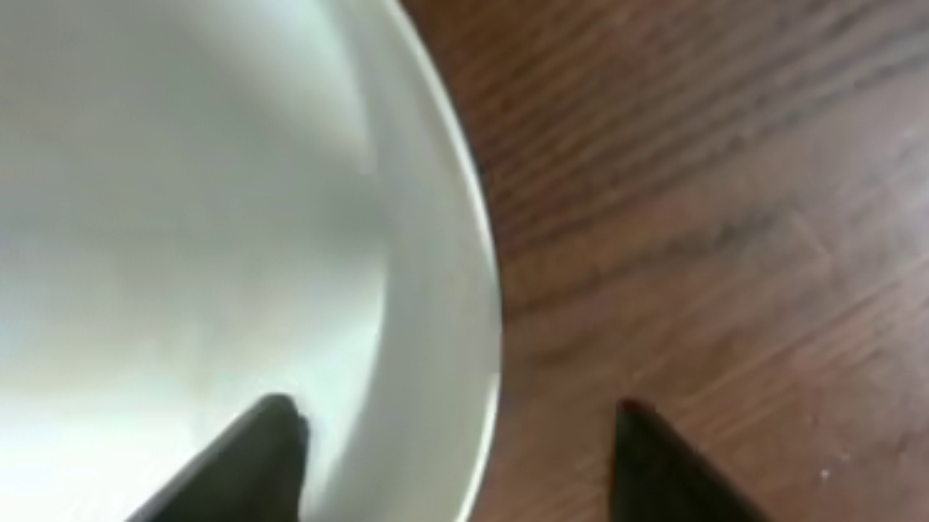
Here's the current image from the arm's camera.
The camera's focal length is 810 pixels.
Operator: Fingertips: closer than 13 centimeters to the plate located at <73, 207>?
Robot: yes
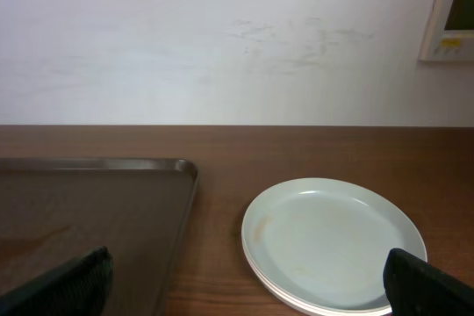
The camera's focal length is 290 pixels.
Operator: Fingertips: closer than 20 centimeters to the tray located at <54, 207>?
Robot: no
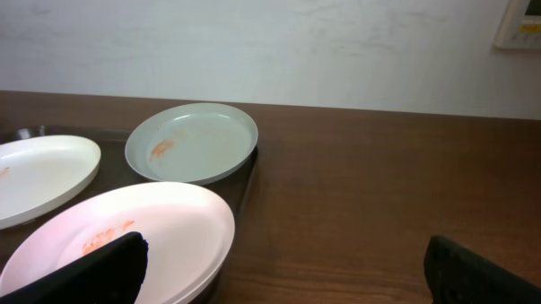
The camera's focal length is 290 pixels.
Operator: Fingertips: closer than 90 centimeters to the plate located at <190, 145>?
Robot: yes
